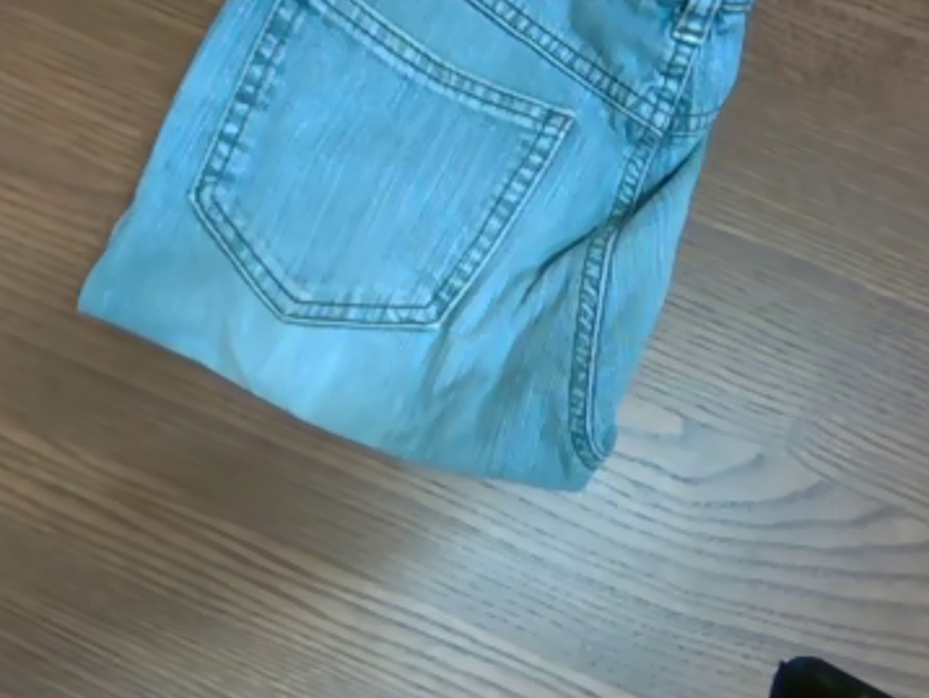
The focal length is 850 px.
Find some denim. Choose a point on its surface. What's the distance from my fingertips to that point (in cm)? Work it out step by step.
Where the fingertips would meet: pixel (362, 688), depth ≈ 9.5 cm
Denim: pixel (395, 242), depth ≈ 34.2 cm
Ahead = object depth − fingertip depth = 34.2 − 9.5 = 24.7 cm
Right of the fingertips ≈ 1.1 cm
Down from the fingertips ≈ -9.3 cm
Straight-line distance = √(ahead² + right² + down²) = √(24.7² + 1.1² + (-9.3)²) = 26.4 cm
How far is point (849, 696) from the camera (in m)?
0.081
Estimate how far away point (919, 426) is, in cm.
38.0
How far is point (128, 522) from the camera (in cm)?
37.7
